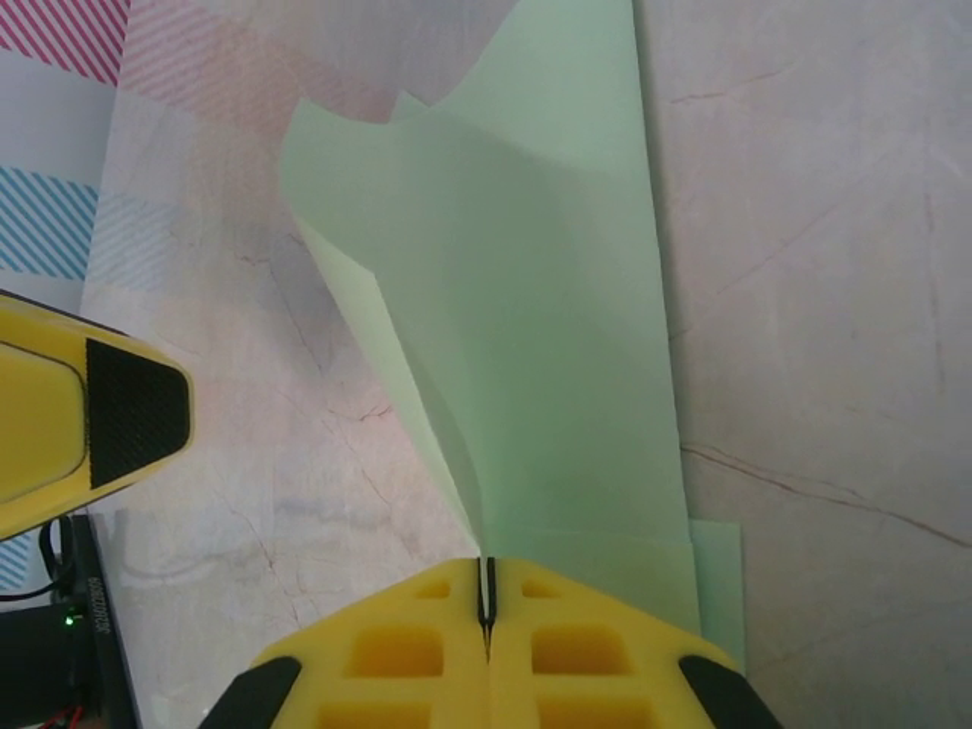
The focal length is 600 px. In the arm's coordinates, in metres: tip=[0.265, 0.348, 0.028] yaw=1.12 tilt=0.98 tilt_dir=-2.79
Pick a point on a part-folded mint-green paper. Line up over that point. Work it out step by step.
Part-folded mint-green paper: at (477, 228)
Spot straight below the gripper: (562, 576)
Gap right in the image ≈ -0.018 m
Gap up in the image ≈ 0.069 m
Image right, in the arm's axes = (cos(yaw), sin(yaw)) = (cos(1.12), sin(1.12)) = (0.436, 0.900)
Image up, in the arm's axes = (-sin(yaw), cos(yaw)) = (-0.900, 0.436)
Move = gap right * image right + gap up * image up = -0.018 * (0.436, 0.900) + 0.069 * (-0.900, 0.436) = (-0.070, 0.014) m
Target = tip + move = (0.265, 0.348) + (-0.070, 0.014) = (0.195, 0.362) m
Distance to move = sqrt((-0.070)^2 + 0.014^2) = 0.071 m
Lined up already (within 0.02 m)? 0.071 >= 0.02, so no
